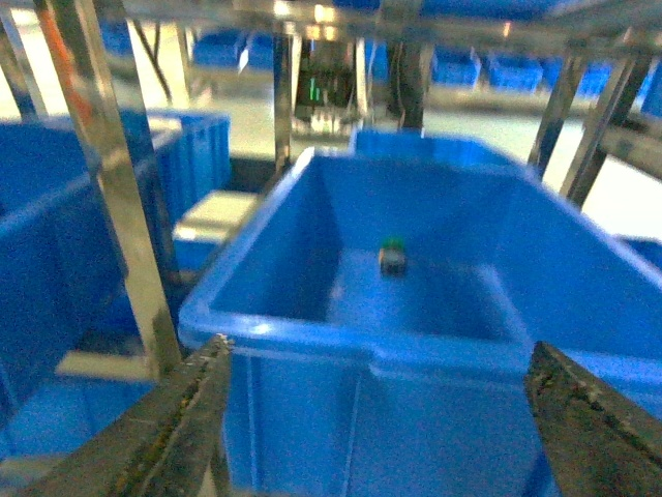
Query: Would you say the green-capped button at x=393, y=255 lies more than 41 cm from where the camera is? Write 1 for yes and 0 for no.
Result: 1
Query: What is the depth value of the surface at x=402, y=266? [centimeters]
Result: 65.1 cm
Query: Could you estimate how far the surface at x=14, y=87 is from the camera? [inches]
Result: 39.7 in
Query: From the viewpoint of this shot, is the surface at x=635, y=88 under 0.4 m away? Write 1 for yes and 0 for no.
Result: 0
